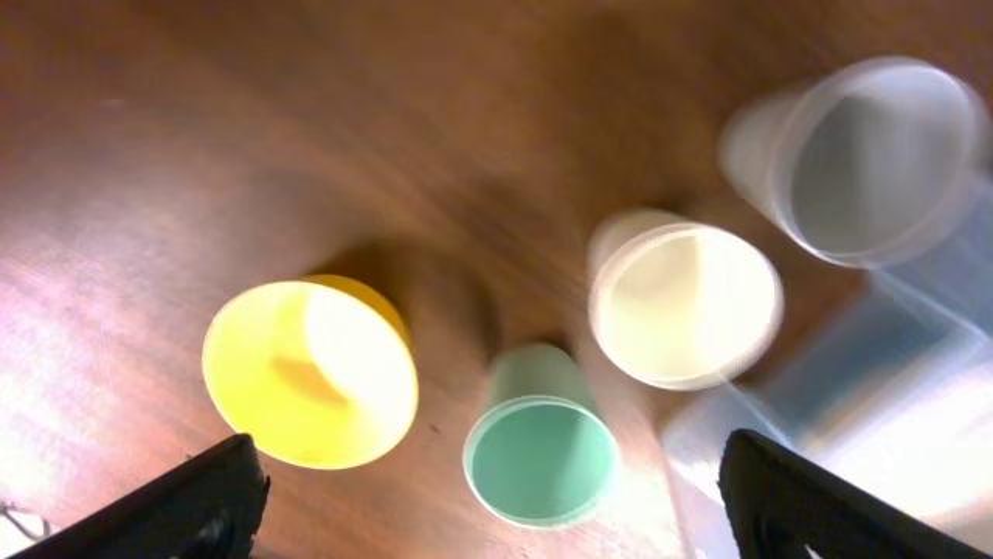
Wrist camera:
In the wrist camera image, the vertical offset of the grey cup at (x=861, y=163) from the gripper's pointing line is 14 millimetres up.
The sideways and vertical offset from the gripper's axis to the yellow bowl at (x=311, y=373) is 126 millimetres left and 131 millimetres down.
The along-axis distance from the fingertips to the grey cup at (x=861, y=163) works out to 183 millimetres.
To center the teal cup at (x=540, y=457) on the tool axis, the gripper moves 25 millimetres right and 156 millimetres down.
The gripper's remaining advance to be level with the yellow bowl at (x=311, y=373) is 203 millimetres.
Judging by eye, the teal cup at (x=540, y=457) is 303 millimetres from the camera.
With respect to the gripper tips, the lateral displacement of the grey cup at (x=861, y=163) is 184 millimetres right.
